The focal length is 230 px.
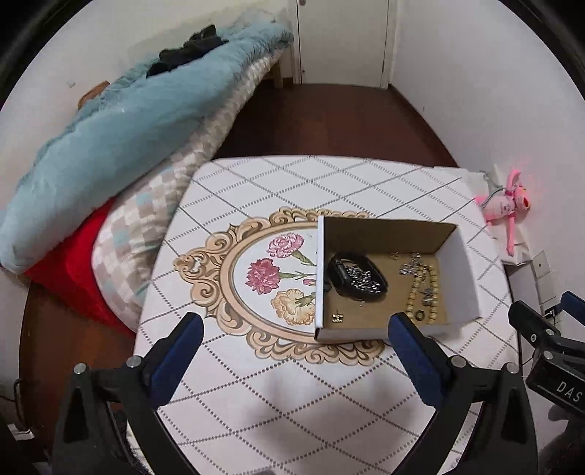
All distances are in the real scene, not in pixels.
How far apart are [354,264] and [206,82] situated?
0.556 meters

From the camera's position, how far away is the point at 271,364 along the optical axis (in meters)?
0.217

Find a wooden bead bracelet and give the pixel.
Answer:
(427, 292)

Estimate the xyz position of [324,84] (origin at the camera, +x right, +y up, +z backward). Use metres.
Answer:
(0.278, 1.519, -1.665)

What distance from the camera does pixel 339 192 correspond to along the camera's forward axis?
0.338m

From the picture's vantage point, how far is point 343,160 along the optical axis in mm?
378

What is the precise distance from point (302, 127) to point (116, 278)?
1.263 metres

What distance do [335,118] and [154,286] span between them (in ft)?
4.674

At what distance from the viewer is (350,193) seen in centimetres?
33.5

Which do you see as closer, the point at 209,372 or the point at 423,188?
the point at 209,372

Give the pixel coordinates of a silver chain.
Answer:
(356, 277)

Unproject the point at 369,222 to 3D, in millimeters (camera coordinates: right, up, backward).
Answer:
(79, 27, -229)

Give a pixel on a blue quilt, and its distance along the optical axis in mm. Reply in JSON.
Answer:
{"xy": [120, 138], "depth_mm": 271}

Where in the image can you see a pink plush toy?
(508, 205)

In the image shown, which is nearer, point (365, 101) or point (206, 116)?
point (206, 116)

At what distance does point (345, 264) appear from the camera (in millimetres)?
270

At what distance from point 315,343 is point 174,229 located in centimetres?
26.7

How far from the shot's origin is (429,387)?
62mm

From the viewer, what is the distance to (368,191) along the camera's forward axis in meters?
0.336

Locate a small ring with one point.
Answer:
(419, 314)

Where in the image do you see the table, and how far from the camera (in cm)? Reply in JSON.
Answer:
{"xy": [278, 398], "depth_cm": 19.7}

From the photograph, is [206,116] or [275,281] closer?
[275,281]

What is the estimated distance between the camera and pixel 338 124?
4.026 ft
